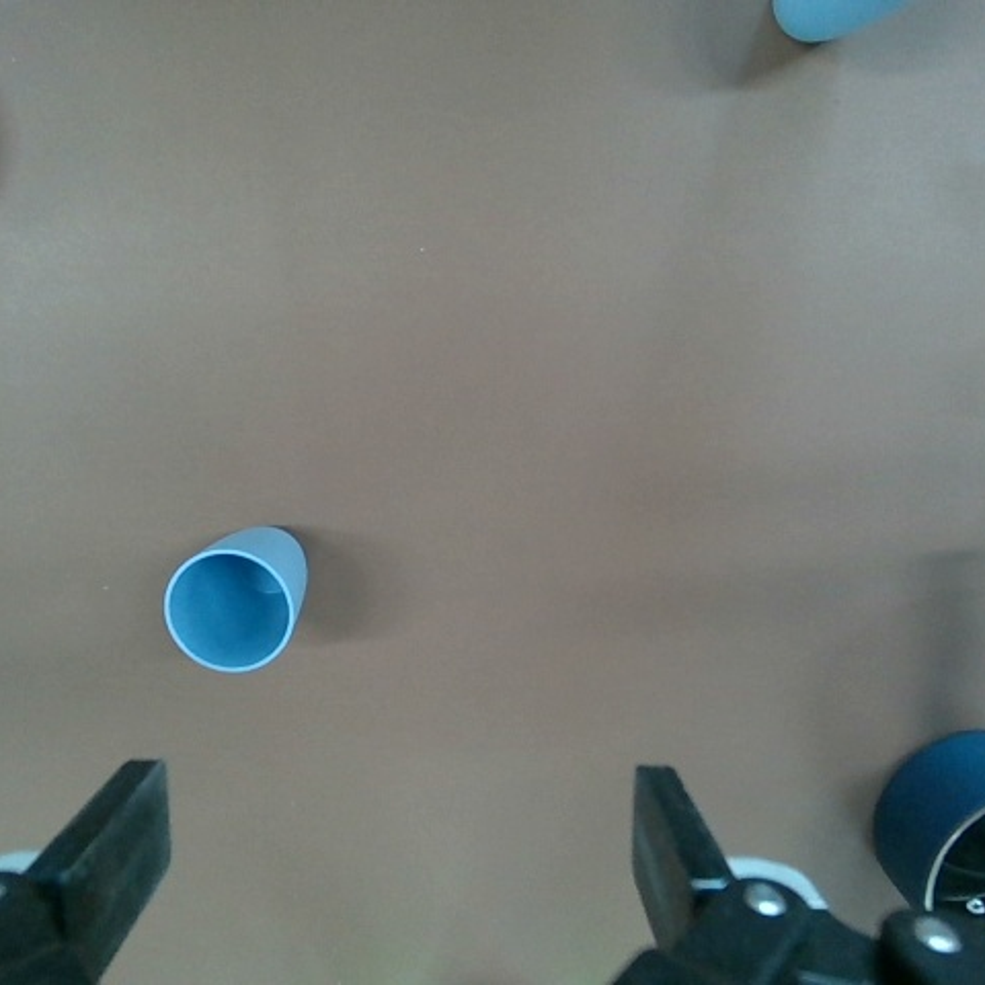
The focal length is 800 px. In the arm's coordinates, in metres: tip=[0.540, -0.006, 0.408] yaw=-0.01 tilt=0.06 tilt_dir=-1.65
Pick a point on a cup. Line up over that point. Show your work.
Cup: pixel (234, 600)
Spot straight below the gripper: (442, 477)
Offset right in the image ≈ -0.144 m
Offset up in the image ≈ -0.079 m
Image right, in the arm's axes = (cos(yaw), sin(yaw)) = (cos(-0.01), sin(-0.01)) = (1.000, -0.010)
Image up, in the arm's axes = (-sin(yaw), cos(yaw)) = (0.010, 1.000)
Move = offset right × image right + offset up × image up = -0.144 × (1.000, -0.010) + (-0.079) × (0.010, 1.000) = (-0.145, -0.078) m
New position = tip + move = (0.540, -0.006) + (-0.145, -0.078) = (0.395, -0.084) m
Length of the move = √((-0.145)² + (-0.078)²) = 0.165 m
Lined up to begin with (within 0.02 m)? 0.165 ≥ 0.02, so no
